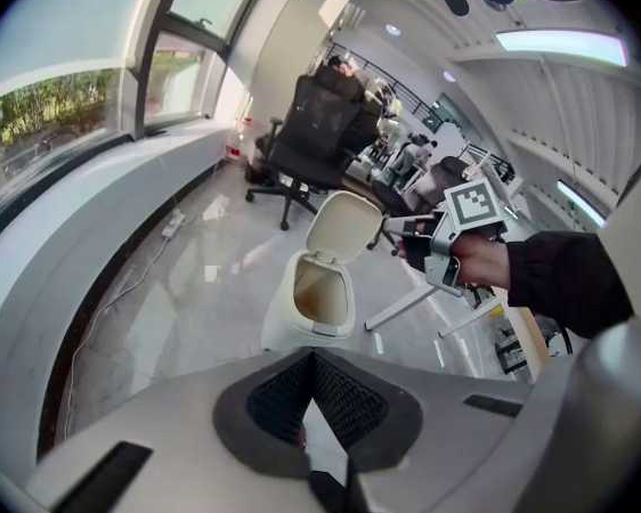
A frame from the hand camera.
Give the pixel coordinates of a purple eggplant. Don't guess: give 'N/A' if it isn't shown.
N/A
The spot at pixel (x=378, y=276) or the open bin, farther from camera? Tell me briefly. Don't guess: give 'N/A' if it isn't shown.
My answer is the spot at pixel (x=378, y=276).
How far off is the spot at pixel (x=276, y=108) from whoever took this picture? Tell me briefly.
That's 114 centimetres.
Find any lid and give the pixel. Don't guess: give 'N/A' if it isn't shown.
(x=342, y=227)
